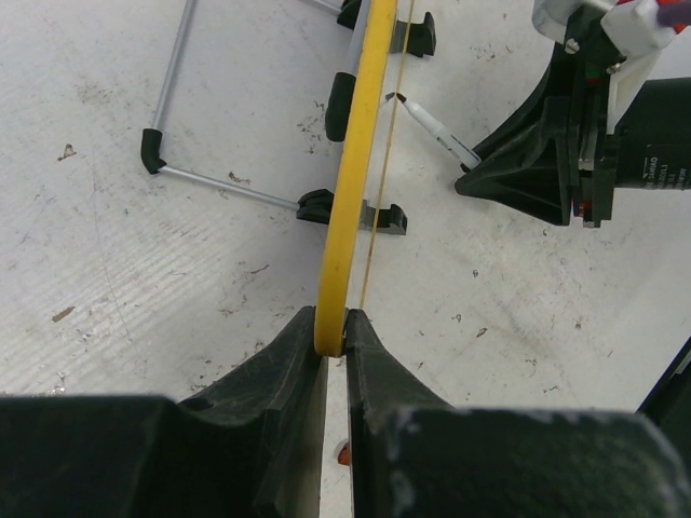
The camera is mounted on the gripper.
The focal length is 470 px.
Comparing point [231, 206] and point [412, 199], the smaller distance from the camera belongs to point [231, 206].
The distance separating point [295, 233] and point [309, 205] is roughly 0.02 m.
The distance from the camera to point [295, 233] is 0.31 m.
